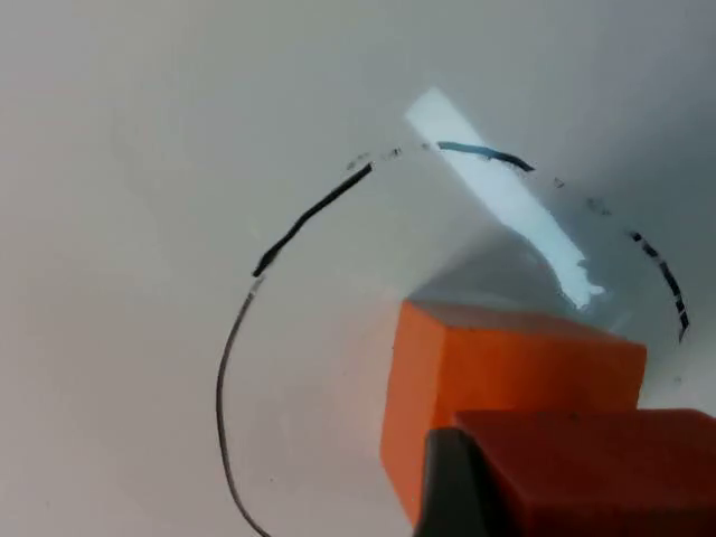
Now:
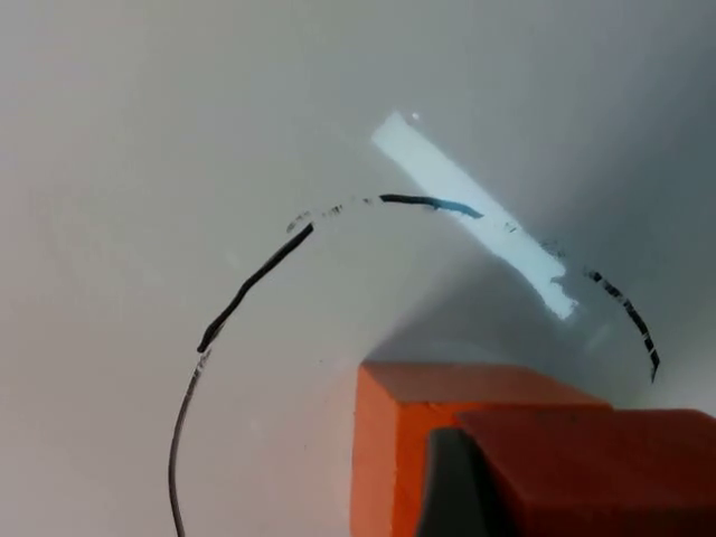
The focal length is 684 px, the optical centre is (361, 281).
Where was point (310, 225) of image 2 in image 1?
[369, 165]
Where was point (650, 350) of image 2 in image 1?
[680, 312]
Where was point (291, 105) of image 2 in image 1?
[359, 47]
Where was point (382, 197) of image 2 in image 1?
[439, 144]
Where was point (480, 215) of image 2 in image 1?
[531, 168]
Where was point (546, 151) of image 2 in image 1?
[600, 112]
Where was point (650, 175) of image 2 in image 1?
[697, 143]
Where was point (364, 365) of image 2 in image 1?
[406, 301]
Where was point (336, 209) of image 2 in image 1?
[395, 152]
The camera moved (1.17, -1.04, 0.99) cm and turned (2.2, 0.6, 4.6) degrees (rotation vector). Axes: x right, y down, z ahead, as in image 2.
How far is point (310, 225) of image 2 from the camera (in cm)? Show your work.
Match in image 1: (369, 165)
Lens distortion: small
With the camera's turn undone = (369, 165) rotated by (-2.2, -0.6, -4.6) degrees = (354, 192)
Parallax in x = 354 - 310 = 44 px
Pixels from centre = 354 - 361 = -7 px
Depth = (focal length × move right - pixels from centre × move ahead) / parallax = (684 × 1.17 - (-7) × 0.99) / 44 = (800.28 - (-6.93)) / 44 = 807.21 / 44 = 18.3 cm
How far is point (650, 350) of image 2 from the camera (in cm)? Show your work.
Match in image 1: (680, 312)
Lens distortion: small
With the camera's turn undone = (680, 312) rotated by (-2.2, -0.6, -4.6) degrees = (674, 313)
Parallax in y = 313 - 350 = -37 px
Pixels from centre = 313 - 281 = 32 px
Depth = (focal length × move down - pixels from centre × move ahead) / parallax = (684 × (-1.04) - 32 × 0.99) / (-37) = (-711.36 - 31.68) / (-37) = -743.04 / (-37) = 20.1 cm
